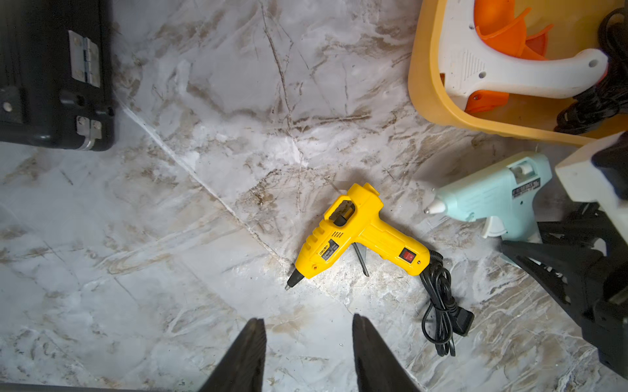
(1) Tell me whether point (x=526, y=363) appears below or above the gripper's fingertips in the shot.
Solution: below
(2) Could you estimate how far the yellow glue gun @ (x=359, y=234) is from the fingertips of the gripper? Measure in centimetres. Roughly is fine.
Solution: ~13 centimeters
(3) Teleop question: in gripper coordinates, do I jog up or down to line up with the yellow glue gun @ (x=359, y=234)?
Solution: down
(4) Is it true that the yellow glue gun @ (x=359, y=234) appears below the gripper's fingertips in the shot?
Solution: no
